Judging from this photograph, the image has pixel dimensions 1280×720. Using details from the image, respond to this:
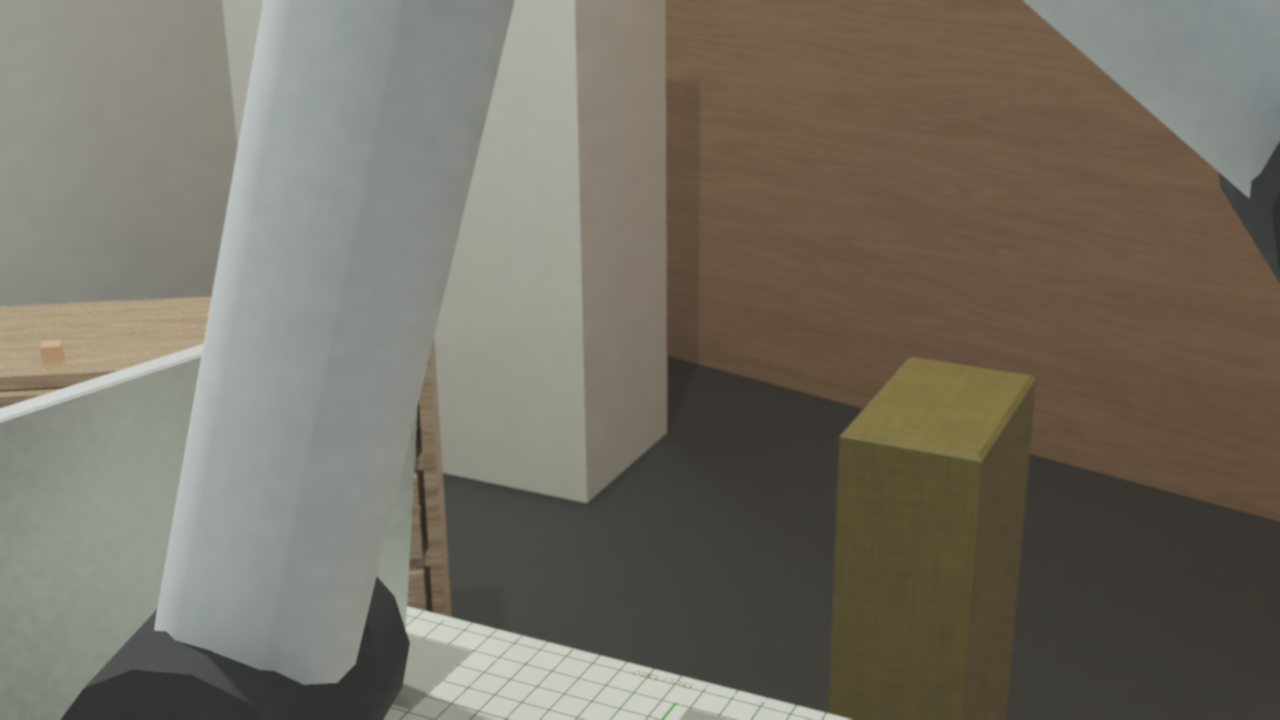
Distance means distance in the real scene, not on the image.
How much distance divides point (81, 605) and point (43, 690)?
38mm

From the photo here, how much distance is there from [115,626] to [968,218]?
236.4 centimetres

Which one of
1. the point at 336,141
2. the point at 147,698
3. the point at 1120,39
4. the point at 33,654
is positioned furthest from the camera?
the point at 33,654

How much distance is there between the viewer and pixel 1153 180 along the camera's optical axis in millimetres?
2593

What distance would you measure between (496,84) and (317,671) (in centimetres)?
210.9

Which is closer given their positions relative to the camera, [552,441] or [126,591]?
[126,591]

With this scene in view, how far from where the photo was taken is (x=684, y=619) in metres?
2.35

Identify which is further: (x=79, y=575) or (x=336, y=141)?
(x=79, y=575)

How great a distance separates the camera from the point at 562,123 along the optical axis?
8.140 feet

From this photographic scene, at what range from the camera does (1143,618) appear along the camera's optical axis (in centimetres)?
234.0

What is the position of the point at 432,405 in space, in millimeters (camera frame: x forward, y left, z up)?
(1699, 226, -49)

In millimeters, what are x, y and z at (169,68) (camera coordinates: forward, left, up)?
(3392, 1021, 633)

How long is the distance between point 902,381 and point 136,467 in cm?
80.7

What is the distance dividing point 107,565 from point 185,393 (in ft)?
0.25

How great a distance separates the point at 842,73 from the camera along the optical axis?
9.528 feet

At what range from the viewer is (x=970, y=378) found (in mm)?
1309

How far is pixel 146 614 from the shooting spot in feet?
2.12

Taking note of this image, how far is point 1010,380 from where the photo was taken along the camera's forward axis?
130.4cm

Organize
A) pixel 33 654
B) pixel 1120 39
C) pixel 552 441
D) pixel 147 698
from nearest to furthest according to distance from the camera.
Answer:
pixel 1120 39 → pixel 147 698 → pixel 33 654 → pixel 552 441

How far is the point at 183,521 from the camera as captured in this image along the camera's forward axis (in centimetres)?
45.8

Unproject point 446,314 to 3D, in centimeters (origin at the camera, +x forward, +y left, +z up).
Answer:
(270.8, 33.5, 7.9)

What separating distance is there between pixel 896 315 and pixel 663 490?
59.2 cm
